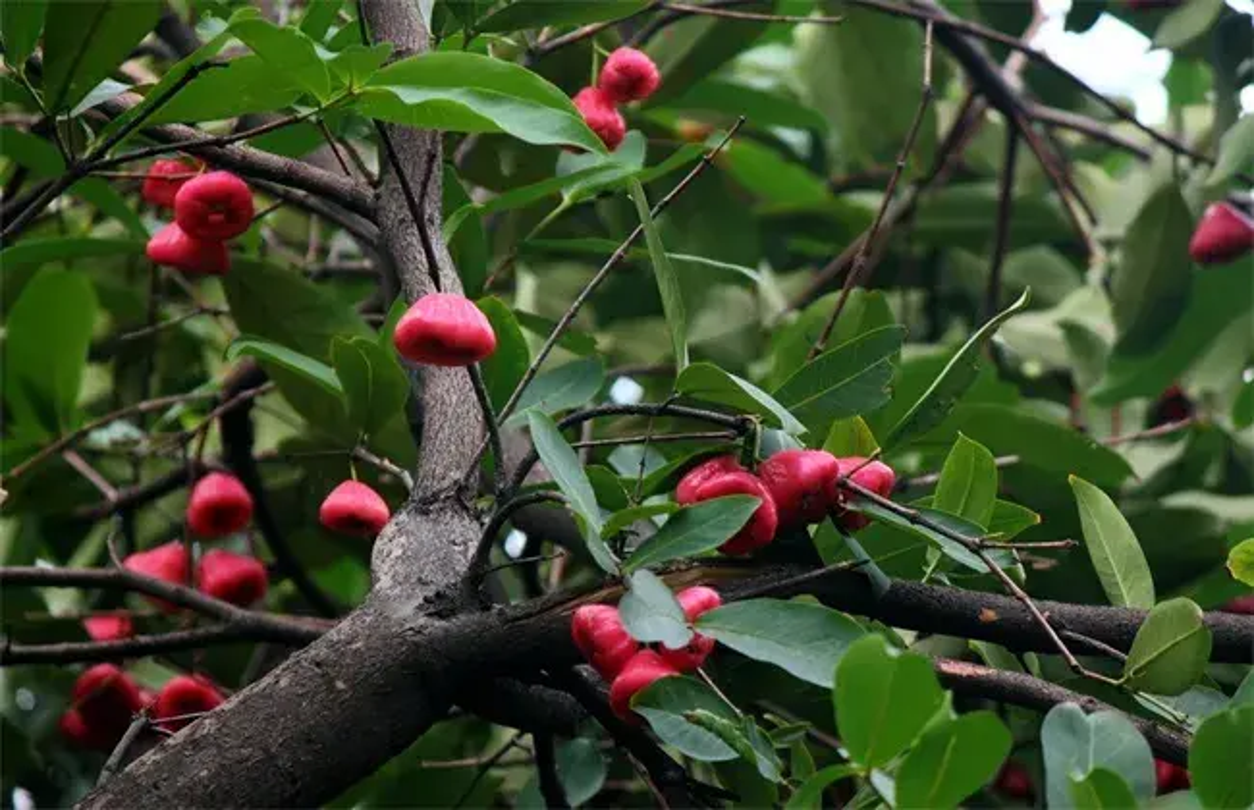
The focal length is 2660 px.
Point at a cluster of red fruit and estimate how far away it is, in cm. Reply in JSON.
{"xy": [786, 490], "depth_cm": 117.5}
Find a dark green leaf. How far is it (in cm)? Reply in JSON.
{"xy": [784, 635], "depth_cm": 109.9}
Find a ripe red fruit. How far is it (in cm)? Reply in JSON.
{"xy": [444, 332], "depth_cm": 115.7}
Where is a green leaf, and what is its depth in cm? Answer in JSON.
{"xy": [475, 99], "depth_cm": 116.0}
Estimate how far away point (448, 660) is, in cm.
116.1
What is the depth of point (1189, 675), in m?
1.16
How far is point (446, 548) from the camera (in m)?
1.21
